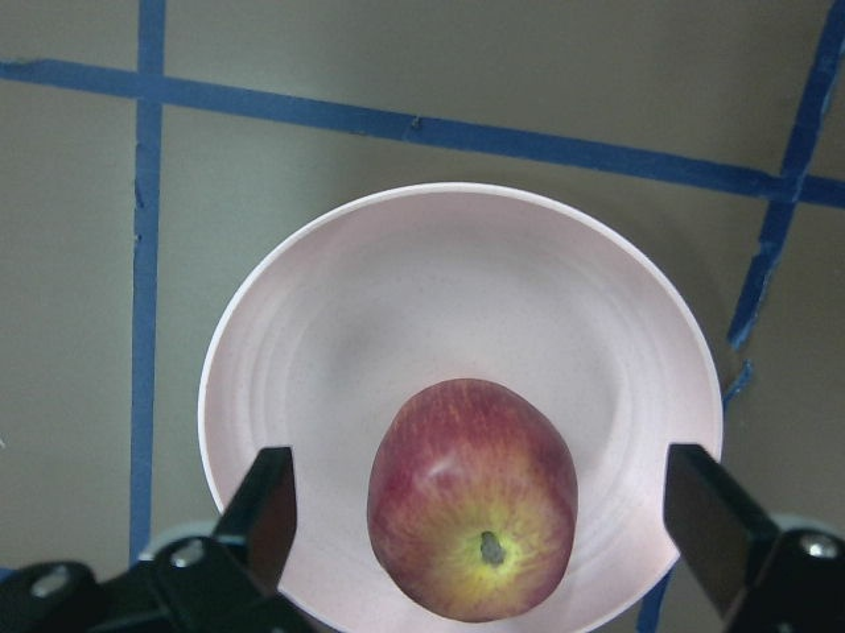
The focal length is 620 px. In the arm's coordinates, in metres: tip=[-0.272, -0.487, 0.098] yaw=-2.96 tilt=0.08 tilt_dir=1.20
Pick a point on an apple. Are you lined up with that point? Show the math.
Apple: pixel (473, 491)
Spot straight below the gripper: (475, 352)
Offset right in the picture ≈ -0.001 m
Offset up in the picture ≈ -0.023 m
Picture right, in the arm's axes = (cos(yaw), sin(yaw)) = (cos(-2.96), sin(-2.96)) = (-0.984, -0.181)
Picture up, in the arm's axes = (-sin(yaw), cos(yaw)) = (0.181, -0.984)
Move = offset right · picture right + offset up · picture up = -0.001 · (-0.984, -0.181) + (-0.023) · (0.181, -0.984) = (-0.003, 0.023) m
Target = tip + move = (-0.272, -0.487) + (-0.003, 0.023) = (-0.275, -0.464) m
Distance to move = √((-0.003)² + 0.023²) = 0.023 m
Lined up (within 0.02 m)? 0.023 ≥ 0.02, so no
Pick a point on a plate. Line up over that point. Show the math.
Plate: pixel (417, 286)
Spot straight below the gripper: (475, 352)
Offset right in the picture ≈ -0.023 m
Offset up in the picture ≈ 0.027 m
Picture right, in the arm's axes = (cos(yaw), sin(yaw)) = (cos(-2.96), sin(-2.96)) = (-0.984, -0.181)
Picture up, in the arm's axes = (-sin(yaw), cos(yaw)) = (0.181, -0.984)
Move = offset right · picture right + offset up · picture up = -0.023 · (-0.984, -0.181) + 0.027 · (0.181, -0.984) = (0.028, -0.022) m
Target = tip + move = (-0.272, -0.487) + (0.028, -0.022) = (-0.244, -0.509) m
Distance to move = √(0.028² + (-0.022)²) = 0.036 m
Lined up to begin with (within 0.02 m)? 0.036 ≥ 0.02, so no
